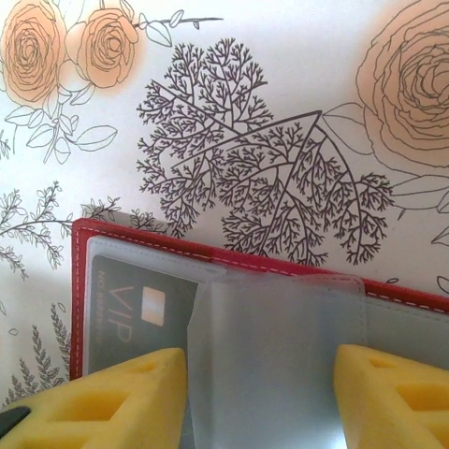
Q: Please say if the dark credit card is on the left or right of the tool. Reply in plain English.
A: My answer: left.
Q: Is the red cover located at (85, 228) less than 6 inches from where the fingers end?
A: yes
